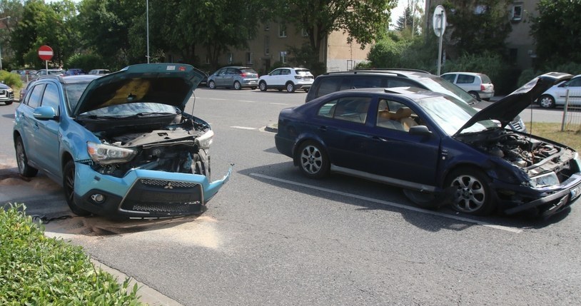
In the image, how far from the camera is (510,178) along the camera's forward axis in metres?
5.84

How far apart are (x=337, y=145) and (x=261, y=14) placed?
38.4 m

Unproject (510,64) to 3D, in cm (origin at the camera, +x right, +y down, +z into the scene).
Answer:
(1510, -607, 3316)

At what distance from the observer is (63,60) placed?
77.1m

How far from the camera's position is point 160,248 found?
5.07 meters

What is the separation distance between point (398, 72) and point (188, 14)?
119ft

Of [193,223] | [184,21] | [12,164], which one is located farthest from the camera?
[184,21]

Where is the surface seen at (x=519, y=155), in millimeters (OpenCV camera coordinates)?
(2965, 28, 6266)

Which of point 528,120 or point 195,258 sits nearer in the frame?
point 195,258

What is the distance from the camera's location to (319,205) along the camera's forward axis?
6.68 m

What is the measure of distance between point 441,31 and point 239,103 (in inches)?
485

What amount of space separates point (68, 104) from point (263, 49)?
4550 cm

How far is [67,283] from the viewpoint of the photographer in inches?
120

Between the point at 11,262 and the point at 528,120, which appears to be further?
the point at 528,120

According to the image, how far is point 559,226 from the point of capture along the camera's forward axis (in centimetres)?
587

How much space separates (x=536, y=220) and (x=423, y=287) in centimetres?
268

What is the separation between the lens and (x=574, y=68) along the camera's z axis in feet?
87.0

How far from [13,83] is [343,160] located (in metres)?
28.2

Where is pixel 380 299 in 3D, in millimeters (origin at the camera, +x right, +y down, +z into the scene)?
(743, 1213, 4008)

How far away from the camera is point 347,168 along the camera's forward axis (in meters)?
7.60

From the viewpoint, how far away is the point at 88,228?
5.64 meters

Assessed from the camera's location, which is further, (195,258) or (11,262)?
(195,258)

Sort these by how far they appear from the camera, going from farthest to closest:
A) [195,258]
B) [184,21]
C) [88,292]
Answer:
[184,21] > [195,258] > [88,292]
